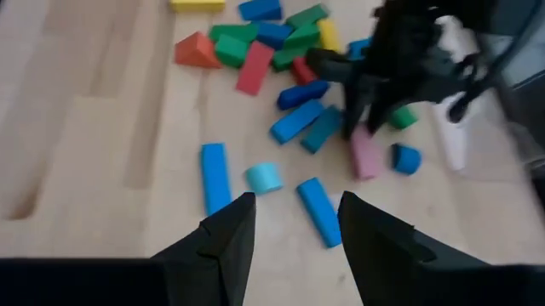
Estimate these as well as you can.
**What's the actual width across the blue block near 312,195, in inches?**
about 1 in

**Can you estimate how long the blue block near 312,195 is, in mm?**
about 74 mm

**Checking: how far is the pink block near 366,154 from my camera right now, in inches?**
about 14 in

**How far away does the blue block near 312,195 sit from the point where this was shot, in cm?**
about 30 cm

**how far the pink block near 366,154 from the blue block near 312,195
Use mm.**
about 96 mm

